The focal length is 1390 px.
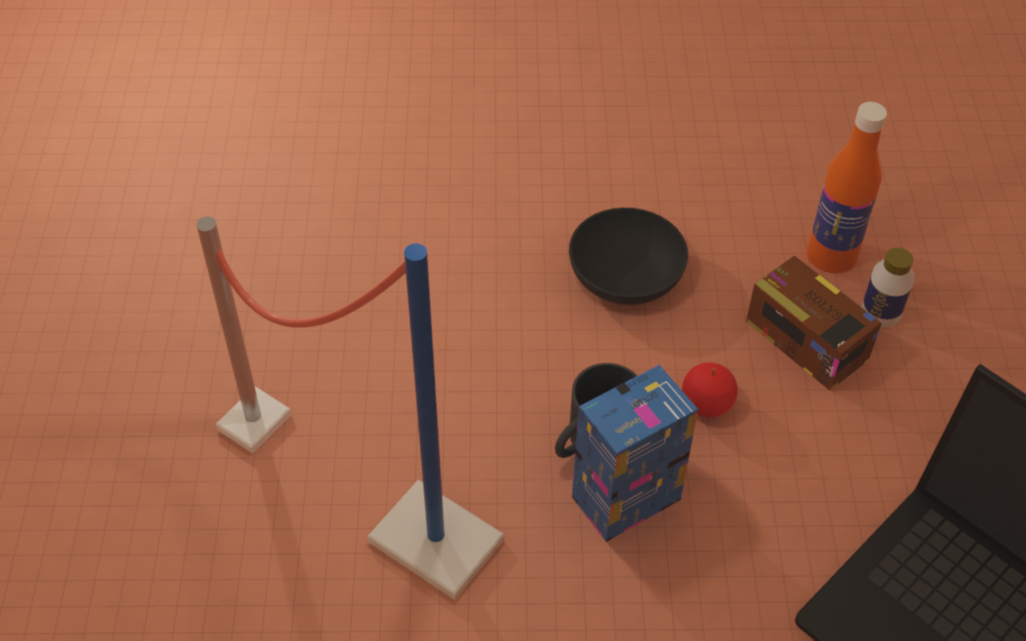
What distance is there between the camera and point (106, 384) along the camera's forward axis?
1536mm

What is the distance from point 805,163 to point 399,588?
2.521 ft

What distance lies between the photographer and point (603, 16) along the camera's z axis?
1935mm

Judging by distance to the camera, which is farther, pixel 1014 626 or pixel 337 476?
pixel 337 476

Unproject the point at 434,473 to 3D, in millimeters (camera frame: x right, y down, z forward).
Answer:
(-74, 143, 1299)

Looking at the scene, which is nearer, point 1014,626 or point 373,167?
point 1014,626

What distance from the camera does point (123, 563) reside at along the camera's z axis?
139.7cm

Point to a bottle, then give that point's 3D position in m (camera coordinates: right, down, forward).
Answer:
[848, 195], at (0.372, -0.138, 1.543)

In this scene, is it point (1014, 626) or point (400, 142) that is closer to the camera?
point (1014, 626)

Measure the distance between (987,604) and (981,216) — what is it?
0.541 m

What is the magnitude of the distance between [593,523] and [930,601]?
33.9 cm

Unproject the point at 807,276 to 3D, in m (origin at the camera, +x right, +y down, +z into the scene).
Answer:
(0.329, -0.049, 1.550)

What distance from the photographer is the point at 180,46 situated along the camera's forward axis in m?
1.889

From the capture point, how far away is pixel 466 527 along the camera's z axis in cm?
140.9

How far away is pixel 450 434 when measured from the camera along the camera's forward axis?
1.497m

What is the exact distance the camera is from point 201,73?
185.5 cm

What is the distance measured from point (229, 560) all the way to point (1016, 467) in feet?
2.552

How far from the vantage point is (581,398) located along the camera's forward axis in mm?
1493
